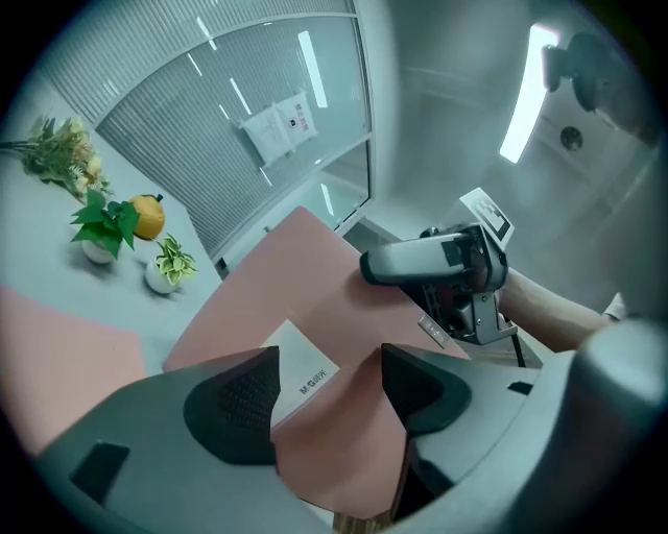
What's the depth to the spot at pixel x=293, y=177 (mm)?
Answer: Roughly 1129 millimeters.
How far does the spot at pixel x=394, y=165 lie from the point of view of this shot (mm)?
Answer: 1897 millimeters, roughly.
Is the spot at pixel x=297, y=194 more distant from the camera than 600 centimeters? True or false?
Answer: false
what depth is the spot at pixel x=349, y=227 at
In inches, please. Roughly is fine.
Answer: I'd estimate 84 inches.
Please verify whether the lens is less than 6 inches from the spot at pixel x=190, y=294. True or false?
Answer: false
